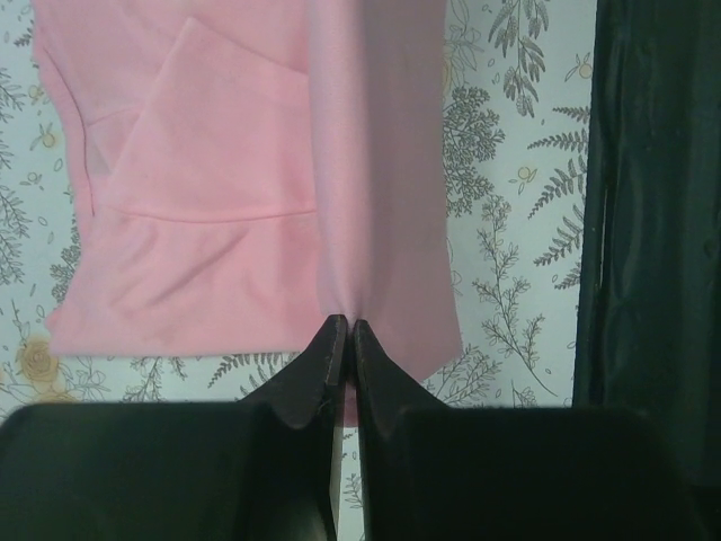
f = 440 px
The distance from the camera to the point at (709, 342) comes out to 26.7 cm.
The point at (638, 80) is at a depth of 26.8 cm.
Looking through the camera, the point at (53, 231) is about 28.8 cm away.
From the viewpoint of this photo, the point at (238, 198) is 28.1 cm away.
